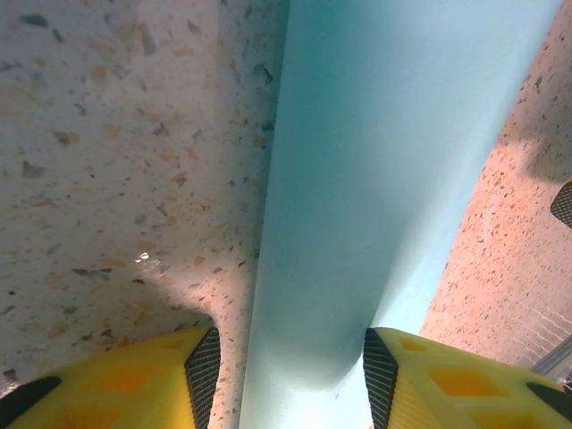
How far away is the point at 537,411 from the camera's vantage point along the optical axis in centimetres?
5.3

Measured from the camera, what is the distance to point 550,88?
0.129 meters

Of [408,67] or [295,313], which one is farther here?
[295,313]

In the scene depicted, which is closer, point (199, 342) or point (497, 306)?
point (199, 342)

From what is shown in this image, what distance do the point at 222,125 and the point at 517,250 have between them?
18.6 cm

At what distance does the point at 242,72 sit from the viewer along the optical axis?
65 mm

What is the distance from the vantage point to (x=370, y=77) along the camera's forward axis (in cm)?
6.1

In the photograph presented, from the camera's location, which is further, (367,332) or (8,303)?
(367,332)

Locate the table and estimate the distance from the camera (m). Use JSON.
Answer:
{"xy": [116, 134], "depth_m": 0.059}

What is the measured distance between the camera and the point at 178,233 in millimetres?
74

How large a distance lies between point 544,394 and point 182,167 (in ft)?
0.245

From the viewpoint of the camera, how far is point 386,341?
77 millimetres

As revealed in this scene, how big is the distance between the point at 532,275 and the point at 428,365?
20.5cm

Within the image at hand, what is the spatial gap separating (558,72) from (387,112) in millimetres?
107

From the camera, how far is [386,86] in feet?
0.204

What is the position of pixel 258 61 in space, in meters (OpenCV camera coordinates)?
(-0.005, -0.029, 0.066)

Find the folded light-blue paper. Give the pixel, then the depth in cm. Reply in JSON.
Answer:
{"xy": [375, 162], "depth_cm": 6.9}

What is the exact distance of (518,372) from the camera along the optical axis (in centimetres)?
6.4

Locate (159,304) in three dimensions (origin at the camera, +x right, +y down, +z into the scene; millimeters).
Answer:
(-29, 21, 79)
